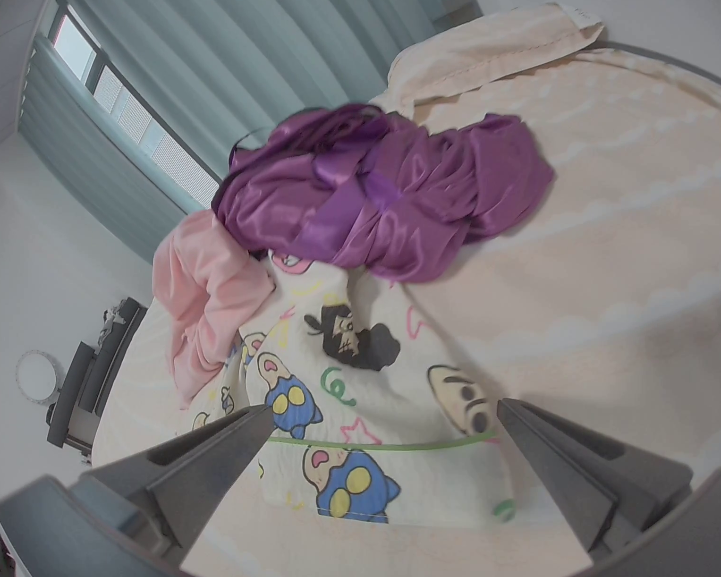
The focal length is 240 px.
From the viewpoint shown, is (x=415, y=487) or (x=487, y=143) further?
(x=487, y=143)

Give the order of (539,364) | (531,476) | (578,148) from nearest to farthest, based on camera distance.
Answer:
1. (531,476)
2. (539,364)
3. (578,148)

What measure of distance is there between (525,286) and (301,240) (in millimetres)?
141

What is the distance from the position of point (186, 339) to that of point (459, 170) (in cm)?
27.2

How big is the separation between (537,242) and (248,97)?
1.557 m

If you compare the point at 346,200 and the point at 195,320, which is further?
the point at 195,320

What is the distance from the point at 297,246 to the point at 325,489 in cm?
14.5

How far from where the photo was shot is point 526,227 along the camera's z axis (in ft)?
0.473

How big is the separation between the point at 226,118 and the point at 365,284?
1608mm

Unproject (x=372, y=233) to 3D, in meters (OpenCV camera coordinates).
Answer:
(0.007, -0.033, 0.146)

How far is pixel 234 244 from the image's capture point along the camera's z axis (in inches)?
6.90

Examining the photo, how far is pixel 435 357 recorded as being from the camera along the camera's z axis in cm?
12.3

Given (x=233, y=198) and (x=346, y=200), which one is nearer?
(x=346, y=200)

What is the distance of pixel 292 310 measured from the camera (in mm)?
159

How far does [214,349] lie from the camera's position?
185mm

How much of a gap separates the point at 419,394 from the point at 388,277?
0.073 metres

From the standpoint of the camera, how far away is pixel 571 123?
0.544 ft

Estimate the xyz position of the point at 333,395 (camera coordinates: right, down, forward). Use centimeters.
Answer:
(-1.6, 6.0, 13.1)

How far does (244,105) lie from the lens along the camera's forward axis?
3.588 ft

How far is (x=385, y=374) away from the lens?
0.132 m

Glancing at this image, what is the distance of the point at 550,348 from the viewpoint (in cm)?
9.9

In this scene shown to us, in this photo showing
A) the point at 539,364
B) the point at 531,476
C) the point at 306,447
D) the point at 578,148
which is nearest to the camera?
the point at 531,476

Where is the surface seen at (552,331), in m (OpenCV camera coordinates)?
(0.098, 0.022, 0.103)
